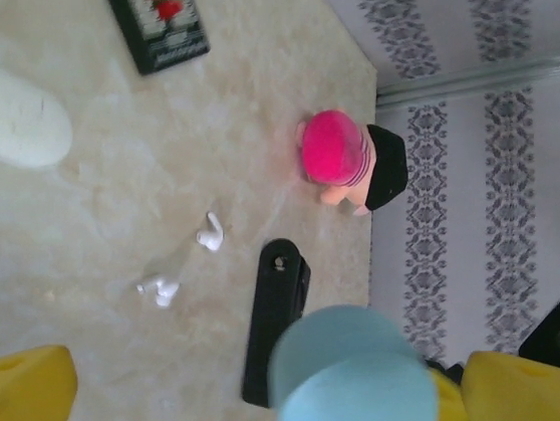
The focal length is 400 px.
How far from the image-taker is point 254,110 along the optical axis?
40.4 cm

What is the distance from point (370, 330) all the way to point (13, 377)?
0.077 meters

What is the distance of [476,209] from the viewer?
69.2 centimetres

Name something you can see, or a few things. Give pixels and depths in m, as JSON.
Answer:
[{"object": "blurred case", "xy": [353, 382], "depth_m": 0.091}]

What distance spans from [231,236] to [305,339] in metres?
0.271

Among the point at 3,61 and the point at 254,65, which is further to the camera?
the point at 254,65

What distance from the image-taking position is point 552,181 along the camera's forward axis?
0.641 m

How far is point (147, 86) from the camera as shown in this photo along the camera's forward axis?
290 millimetres

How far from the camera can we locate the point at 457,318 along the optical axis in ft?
2.211

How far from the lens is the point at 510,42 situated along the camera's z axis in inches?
25.05

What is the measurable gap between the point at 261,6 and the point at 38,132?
30.3 centimetres

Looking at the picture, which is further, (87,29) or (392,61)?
(392,61)

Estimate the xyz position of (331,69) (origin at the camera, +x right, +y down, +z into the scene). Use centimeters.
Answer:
(7.3, -19.9, 57.0)

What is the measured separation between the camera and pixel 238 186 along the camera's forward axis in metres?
0.378

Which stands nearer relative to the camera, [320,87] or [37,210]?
[37,210]

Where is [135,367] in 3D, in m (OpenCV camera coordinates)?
(-0.102, 0.111, 0.270)

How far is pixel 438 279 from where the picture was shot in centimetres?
70.2

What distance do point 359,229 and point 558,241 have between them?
305mm
